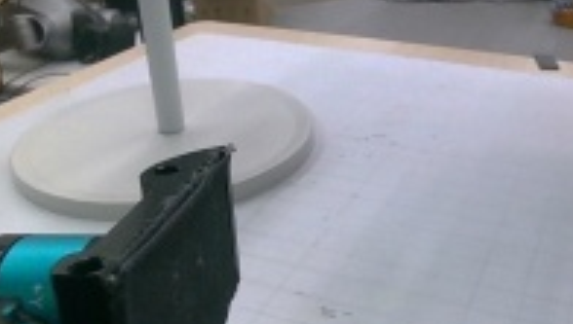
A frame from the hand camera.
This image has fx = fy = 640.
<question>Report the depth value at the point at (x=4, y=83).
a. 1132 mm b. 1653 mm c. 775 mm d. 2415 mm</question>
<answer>d</answer>
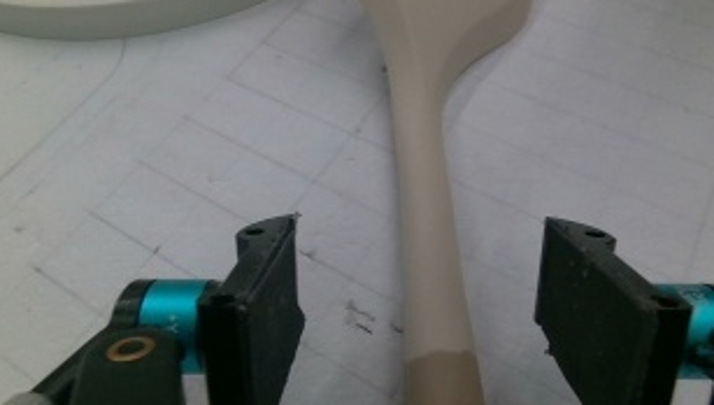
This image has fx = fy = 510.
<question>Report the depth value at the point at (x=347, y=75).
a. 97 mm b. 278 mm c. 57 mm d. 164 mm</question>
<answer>d</answer>
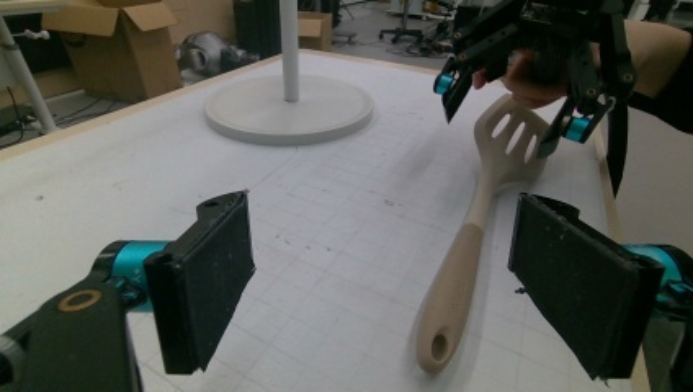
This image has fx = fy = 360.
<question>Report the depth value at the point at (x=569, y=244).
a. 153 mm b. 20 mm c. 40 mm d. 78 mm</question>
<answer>d</answer>
